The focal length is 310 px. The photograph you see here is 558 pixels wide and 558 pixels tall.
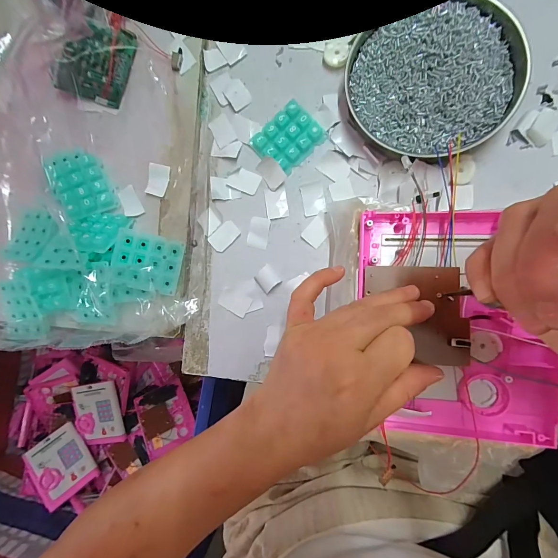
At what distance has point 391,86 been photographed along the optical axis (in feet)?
0.891

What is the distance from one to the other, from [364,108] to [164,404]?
82.6 centimetres

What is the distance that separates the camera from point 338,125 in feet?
0.925

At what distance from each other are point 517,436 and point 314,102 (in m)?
0.317

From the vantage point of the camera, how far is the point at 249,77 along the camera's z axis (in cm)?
30.0

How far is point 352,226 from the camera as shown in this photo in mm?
246

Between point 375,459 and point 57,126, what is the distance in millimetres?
494

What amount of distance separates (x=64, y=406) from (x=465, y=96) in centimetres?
105.6

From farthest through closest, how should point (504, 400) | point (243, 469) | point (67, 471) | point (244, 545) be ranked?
point (67, 471) → point (244, 545) → point (504, 400) → point (243, 469)

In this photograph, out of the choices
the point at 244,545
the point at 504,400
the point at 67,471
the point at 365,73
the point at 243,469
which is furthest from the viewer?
the point at 67,471

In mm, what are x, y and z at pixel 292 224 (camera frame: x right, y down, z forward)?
(12, -50, 289)

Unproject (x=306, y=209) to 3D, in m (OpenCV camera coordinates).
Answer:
(0.025, -0.064, 0.288)

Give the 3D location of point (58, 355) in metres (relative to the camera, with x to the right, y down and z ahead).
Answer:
(-0.746, 0.258, 1.001)

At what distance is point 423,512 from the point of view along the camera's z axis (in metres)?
0.282

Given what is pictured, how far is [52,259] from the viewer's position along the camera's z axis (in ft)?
0.889

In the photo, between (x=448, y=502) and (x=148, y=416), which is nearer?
(x=448, y=502)

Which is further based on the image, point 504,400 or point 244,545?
point 244,545

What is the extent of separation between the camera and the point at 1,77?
298 millimetres

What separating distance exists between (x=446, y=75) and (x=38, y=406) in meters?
1.116

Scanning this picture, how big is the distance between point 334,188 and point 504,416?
0.222 meters

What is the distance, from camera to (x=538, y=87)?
10.55 inches

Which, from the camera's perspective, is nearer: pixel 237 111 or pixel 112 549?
pixel 112 549

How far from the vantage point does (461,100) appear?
253 mm
